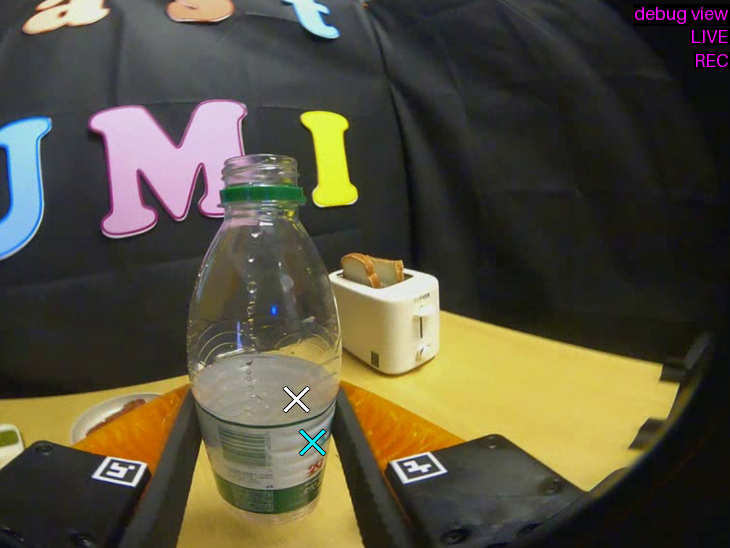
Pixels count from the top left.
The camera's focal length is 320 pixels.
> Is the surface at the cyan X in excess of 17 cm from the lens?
No
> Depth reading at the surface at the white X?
~10.1 cm
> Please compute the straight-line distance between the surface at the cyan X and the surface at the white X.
~2.7 cm
